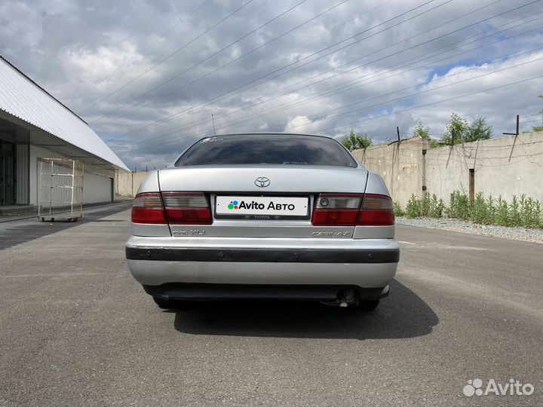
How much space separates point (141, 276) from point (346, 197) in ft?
4.77

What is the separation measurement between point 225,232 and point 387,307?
1.73 metres

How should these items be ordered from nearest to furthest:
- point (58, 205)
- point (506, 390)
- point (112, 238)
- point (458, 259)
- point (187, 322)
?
point (506, 390), point (187, 322), point (458, 259), point (112, 238), point (58, 205)

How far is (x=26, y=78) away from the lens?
2273 cm

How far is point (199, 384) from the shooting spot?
222 cm

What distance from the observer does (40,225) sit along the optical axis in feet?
38.3

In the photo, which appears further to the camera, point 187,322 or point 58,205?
point 58,205

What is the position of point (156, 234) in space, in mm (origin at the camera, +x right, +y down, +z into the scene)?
(-766, 204, 2840)

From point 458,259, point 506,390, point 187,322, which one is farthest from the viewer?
point 458,259

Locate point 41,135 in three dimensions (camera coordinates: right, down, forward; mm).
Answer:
(-8707, -2588, 16156)

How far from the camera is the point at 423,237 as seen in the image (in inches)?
391

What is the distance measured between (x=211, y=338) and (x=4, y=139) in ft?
62.0

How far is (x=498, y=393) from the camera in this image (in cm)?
215

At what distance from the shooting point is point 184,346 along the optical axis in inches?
108

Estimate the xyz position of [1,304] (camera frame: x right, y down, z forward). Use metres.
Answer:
(-2.33, 0.87, 3.69)

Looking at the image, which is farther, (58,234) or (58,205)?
(58,205)

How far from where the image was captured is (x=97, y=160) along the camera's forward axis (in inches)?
1019

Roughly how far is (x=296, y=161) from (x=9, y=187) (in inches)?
748

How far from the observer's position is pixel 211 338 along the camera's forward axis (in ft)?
9.52

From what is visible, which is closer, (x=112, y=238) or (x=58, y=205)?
(x=112, y=238)

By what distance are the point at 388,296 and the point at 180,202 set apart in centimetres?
229

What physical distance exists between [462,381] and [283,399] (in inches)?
38.7

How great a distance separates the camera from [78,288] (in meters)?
4.31
